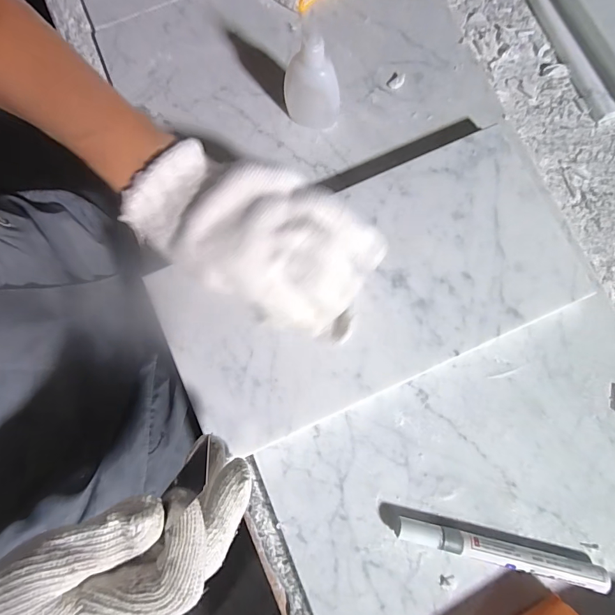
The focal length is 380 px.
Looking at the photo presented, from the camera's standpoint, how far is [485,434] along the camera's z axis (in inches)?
11.25

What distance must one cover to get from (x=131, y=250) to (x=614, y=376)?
44.3 centimetres

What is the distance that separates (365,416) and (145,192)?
214 millimetres

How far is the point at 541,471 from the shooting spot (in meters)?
0.28

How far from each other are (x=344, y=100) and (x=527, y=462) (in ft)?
1.07

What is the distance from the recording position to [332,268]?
23.5cm

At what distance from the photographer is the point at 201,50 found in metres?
0.34

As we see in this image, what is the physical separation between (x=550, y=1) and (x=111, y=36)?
39.9 cm

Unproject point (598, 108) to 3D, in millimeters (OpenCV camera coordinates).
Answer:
(257, -176, 334)

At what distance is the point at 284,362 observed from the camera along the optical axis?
0.903ft

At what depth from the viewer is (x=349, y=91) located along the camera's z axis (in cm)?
33.0

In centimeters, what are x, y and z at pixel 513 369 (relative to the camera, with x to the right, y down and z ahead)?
(16.0, 4.8, 29.3)

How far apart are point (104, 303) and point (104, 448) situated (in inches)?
5.02

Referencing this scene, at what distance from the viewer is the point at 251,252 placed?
21.4cm

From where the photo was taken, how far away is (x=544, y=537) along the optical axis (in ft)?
0.90

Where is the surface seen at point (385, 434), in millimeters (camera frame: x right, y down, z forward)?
(59, 96, 286)

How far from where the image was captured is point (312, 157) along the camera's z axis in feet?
1.05

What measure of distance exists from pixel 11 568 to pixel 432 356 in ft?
0.86

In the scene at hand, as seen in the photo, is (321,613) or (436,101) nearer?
(321,613)

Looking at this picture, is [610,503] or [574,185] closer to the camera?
[610,503]
